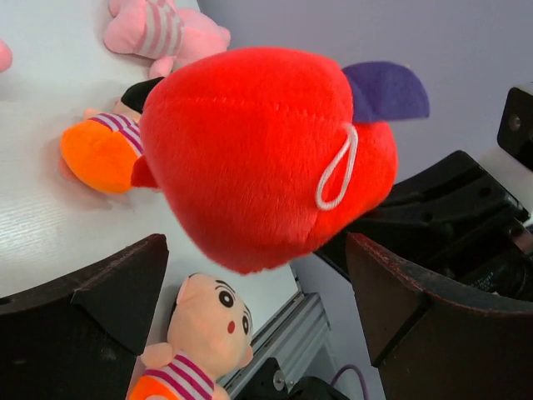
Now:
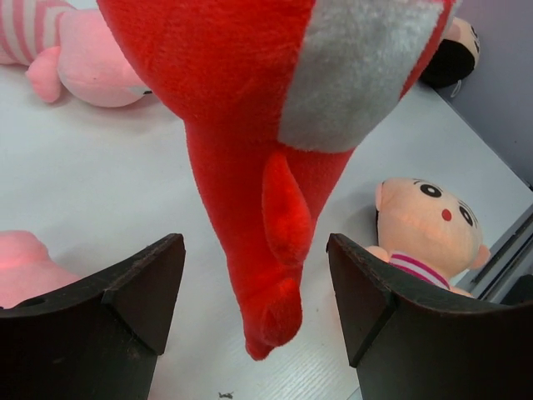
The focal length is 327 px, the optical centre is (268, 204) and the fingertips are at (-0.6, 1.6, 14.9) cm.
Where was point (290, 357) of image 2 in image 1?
out of view
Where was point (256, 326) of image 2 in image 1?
out of view
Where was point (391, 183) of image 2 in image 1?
[196, 281]
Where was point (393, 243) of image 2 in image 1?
[180, 343]
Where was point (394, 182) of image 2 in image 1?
[199, 281]
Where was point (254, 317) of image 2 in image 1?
out of view
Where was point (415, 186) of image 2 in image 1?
[216, 291]
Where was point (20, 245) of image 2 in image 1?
out of view
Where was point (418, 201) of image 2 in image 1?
[213, 308]
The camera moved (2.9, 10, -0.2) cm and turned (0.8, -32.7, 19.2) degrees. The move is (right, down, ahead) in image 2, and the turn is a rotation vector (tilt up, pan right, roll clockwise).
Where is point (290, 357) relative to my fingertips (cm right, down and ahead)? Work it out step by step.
Match in image 1: out of view, so can't triangulate
Estimated depth ≈ 30.3 cm
Right of the camera = (x - centre x) * depth / focal length = (290 - 268) * 30.3 / 327 = 2.0 cm
Down from the camera = (y - centre y) * depth / focal length = (357 - 204) * 30.3 / 327 = 14.2 cm
Offset = (right, down, depth) - fingertips = (2.0, 14.2, 30.3) - (-0.6, 1.6, 14.9) = (2.6, 12.6, 15.4) cm
Would the fingertips close on that exact spot? no
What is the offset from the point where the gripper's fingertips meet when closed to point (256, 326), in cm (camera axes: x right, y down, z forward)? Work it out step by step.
Match in image 1: out of view, so can't triangulate
Estimated depth ≈ 13.1 cm
Right of the camera = (x - centre x) * depth / focal length = (256 - 268) * 13.1 / 327 = -0.5 cm
Down from the camera = (y - centre y) * depth / focal length = (326 - 204) * 13.1 / 327 = 4.9 cm
Offset = (right, down, depth) - fingertips = (-0.5, 4.9, 13.1) - (-0.6, 1.6, 14.9) = (0.1, 3.3, -1.8) cm
Would the fingertips close on that exact spot? maybe
